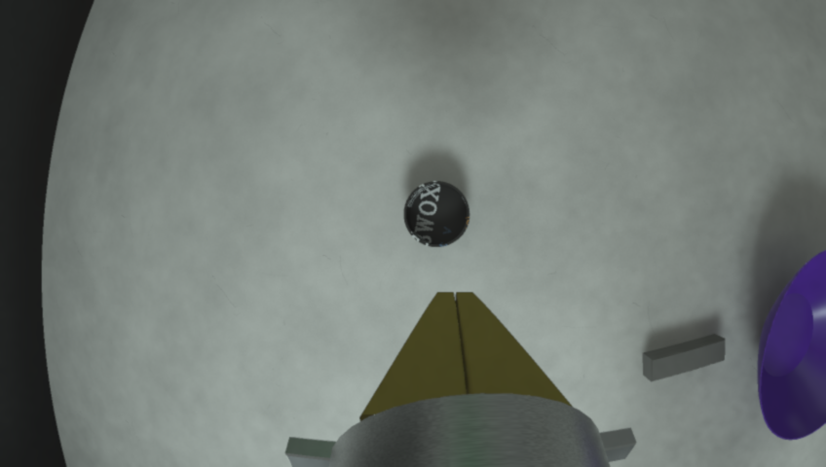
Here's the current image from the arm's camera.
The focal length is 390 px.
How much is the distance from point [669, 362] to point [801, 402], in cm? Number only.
14.1

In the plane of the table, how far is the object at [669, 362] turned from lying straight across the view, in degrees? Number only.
8

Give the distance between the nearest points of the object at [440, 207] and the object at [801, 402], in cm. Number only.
20.2

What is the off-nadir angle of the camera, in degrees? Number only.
9

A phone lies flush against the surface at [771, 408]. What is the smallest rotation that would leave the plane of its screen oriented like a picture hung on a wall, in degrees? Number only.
39

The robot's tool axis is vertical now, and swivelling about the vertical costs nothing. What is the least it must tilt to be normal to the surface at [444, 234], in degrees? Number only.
0

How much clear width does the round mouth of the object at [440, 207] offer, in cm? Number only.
3.5

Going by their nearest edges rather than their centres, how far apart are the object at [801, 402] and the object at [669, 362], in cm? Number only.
2.5

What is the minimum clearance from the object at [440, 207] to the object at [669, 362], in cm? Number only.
14.4

